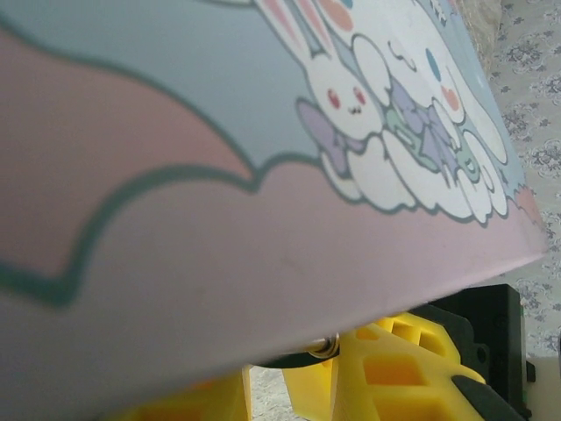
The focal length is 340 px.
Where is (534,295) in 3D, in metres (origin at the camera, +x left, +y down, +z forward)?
(-0.387, 0.128, 0.515)

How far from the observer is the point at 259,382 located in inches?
9.08

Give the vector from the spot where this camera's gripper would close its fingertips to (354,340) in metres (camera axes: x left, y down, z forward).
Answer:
(-0.015, -0.005, -0.016)

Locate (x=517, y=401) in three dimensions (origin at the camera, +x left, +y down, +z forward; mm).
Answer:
(-76, 61, 109)

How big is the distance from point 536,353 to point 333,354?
23.21 inches

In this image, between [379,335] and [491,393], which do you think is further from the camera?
[379,335]

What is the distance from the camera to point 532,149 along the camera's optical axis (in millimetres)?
541

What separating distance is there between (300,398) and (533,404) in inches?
3.32

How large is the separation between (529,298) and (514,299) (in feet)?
1.678

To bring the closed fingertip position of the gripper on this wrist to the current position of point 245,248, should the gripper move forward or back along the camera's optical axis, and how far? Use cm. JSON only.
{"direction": "back", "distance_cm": 4.8}

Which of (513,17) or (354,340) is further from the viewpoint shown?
(513,17)

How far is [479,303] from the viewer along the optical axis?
117mm

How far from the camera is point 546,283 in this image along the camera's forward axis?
509 millimetres

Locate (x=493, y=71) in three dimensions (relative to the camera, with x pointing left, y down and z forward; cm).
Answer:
(-37.0, -24.0, 58.7)

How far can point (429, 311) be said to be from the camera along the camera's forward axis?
0.339ft

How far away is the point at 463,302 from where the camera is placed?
12.0 cm

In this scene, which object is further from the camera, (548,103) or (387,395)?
(548,103)

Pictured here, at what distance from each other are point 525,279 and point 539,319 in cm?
6.0

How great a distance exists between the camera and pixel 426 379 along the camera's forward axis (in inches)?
2.54

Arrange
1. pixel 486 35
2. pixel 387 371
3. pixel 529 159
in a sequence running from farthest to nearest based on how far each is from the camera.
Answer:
pixel 529 159 → pixel 486 35 → pixel 387 371

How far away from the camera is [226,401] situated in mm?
61

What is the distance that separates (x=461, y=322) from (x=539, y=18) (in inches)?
26.51

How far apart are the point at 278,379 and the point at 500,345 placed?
0.564ft

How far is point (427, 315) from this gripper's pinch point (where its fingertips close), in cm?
4.4

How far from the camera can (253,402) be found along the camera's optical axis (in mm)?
228

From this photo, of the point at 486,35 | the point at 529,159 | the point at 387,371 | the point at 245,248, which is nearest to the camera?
the point at 245,248
